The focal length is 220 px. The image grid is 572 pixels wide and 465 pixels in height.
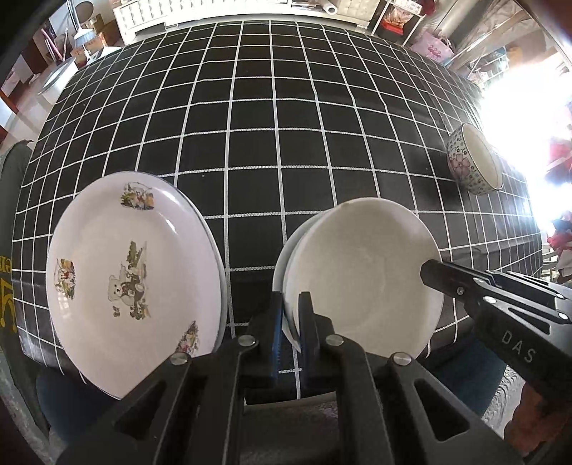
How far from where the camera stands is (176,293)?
0.146 metres

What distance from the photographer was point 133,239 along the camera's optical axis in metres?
0.147

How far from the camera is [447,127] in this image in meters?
0.261

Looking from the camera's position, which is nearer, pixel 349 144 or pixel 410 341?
pixel 410 341

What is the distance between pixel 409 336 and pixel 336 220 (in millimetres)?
101

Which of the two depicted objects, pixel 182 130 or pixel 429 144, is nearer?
pixel 182 130

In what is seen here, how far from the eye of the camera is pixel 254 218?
0.618 ft

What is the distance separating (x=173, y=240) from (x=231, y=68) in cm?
23.8

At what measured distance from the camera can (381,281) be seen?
5.97 inches

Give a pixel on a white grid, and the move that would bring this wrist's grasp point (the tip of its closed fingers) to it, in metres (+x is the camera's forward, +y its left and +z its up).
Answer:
[272, 118], offset (0.080, 0.017, 0.165)

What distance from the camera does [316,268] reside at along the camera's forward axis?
14.2 cm

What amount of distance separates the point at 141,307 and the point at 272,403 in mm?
142

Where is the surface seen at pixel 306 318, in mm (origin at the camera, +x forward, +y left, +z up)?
(93, -8, -35)

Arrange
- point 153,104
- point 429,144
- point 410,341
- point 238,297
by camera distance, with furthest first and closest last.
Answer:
point 429,144, point 153,104, point 238,297, point 410,341

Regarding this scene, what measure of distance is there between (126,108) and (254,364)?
320mm

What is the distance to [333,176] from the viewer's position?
0.680 ft

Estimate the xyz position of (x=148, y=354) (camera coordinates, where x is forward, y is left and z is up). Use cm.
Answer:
(13.2, 11.3, -9.3)

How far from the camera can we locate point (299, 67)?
0.233 metres
